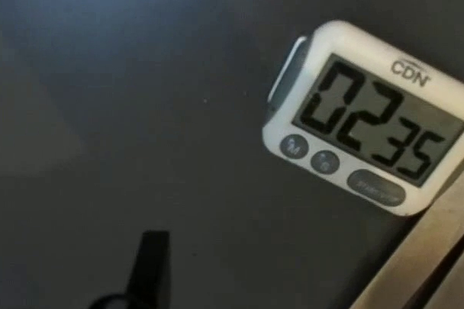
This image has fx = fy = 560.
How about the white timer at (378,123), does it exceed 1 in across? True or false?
true

